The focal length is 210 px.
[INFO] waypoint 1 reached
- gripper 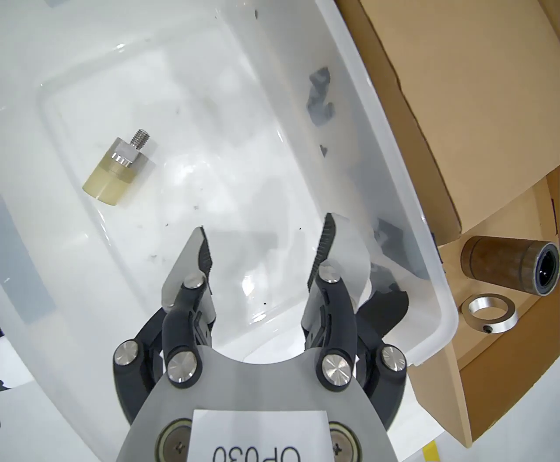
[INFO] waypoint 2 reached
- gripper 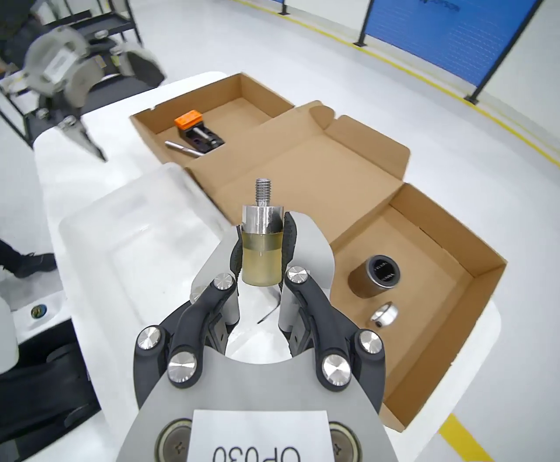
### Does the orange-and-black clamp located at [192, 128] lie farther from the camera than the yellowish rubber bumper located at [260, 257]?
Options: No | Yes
Yes

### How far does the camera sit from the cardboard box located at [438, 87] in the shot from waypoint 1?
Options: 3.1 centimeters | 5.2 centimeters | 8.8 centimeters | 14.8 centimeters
14.8 centimeters

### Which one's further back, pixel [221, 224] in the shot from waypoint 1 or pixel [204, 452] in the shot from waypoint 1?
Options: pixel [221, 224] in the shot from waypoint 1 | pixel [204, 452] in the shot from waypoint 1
pixel [221, 224] in the shot from waypoint 1

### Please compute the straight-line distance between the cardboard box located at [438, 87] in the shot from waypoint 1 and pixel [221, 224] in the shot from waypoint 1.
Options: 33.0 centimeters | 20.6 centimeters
20.6 centimeters

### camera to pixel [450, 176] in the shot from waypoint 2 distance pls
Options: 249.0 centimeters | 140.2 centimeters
140.2 centimeters

